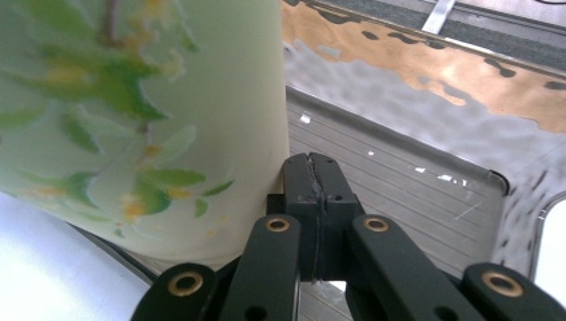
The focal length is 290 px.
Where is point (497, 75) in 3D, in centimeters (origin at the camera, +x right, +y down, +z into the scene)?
(10.4, -4.1, 13.9)

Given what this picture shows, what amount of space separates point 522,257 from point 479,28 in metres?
1.416

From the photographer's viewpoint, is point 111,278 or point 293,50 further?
point 293,50

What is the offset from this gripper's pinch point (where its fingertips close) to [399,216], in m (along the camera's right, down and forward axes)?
(0.061, 0.027, 0.059)

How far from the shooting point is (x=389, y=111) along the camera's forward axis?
0.632 ft

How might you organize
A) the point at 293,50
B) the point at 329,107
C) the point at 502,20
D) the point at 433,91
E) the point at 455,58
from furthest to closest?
the point at 502,20 > the point at 329,107 > the point at 293,50 > the point at 433,91 > the point at 455,58

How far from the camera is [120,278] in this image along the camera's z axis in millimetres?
162

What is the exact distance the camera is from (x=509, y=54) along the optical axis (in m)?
1.125

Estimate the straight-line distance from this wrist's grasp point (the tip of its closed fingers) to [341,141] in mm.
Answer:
94

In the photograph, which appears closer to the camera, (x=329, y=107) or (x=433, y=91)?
(x=433, y=91)

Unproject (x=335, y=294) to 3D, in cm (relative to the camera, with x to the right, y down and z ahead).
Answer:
(2.8, 7.1, 15.1)

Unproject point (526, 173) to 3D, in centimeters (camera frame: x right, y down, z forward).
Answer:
(13.9, 0.7, 16.4)

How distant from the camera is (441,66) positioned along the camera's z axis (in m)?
0.150

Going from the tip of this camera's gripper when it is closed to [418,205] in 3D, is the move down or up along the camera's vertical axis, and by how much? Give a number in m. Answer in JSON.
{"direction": "down", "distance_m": 0.021}

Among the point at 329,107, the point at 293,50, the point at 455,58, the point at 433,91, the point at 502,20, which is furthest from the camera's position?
the point at 502,20

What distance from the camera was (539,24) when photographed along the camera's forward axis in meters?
1.199

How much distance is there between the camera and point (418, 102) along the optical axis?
17.4 centimetres

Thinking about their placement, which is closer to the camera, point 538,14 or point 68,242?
point 68,242

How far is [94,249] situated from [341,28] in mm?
192

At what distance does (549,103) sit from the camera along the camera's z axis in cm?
13.7

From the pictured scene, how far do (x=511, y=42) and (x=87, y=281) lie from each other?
1530 millimetres

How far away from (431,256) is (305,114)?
0.121 metres

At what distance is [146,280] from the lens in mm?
160

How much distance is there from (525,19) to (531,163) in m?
1.506

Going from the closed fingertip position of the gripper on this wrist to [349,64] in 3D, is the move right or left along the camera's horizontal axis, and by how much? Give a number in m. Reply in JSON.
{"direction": "right", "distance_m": 0.032}

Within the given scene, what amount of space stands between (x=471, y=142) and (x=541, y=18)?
154.7 cm

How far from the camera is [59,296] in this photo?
0.159 meters
